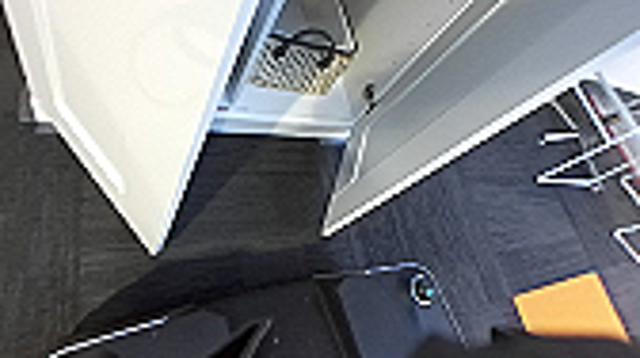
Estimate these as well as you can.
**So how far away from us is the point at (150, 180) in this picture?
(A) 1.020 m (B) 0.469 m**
(B) 0.469 m

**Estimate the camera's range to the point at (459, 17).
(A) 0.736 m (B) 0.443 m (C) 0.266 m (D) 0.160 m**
(A) 0.736 m

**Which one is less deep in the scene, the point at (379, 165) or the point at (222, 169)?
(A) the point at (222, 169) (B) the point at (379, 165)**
(B) the point at (379, 165)

